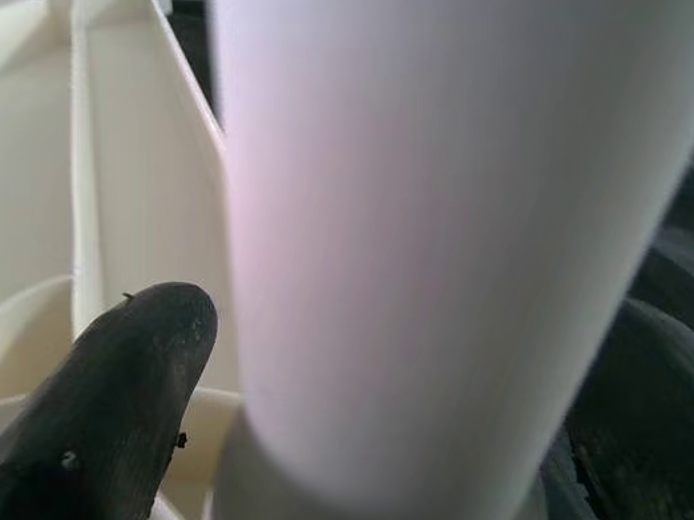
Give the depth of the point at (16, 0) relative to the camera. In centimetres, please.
The point at (16, 0) sits about 34.4 centimetres away.
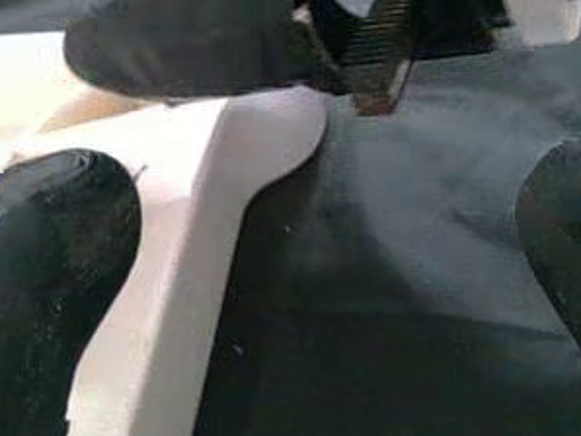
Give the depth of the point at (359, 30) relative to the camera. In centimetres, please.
The point at (359, 30) sits about 14.6 centimetres away.
